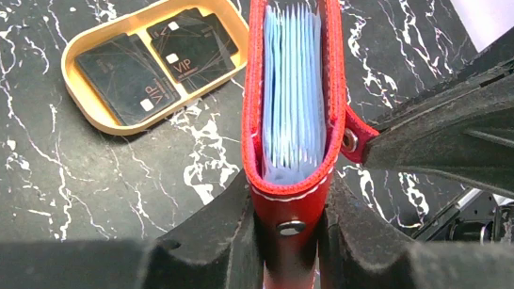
If the camera had to face away from the dark card at <119, 65>, which way would it rotate, right or left?
(A) right
(B) left
A
Would pulling the dark card at <119, 65> to the right bring it closer to the centre of the photo?
(A) yes
(B) no
A
